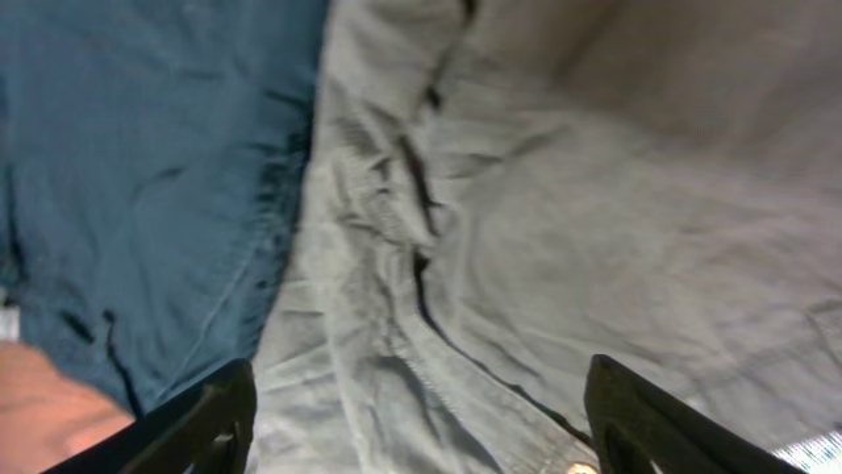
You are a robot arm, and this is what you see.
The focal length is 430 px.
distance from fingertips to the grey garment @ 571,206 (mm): 132
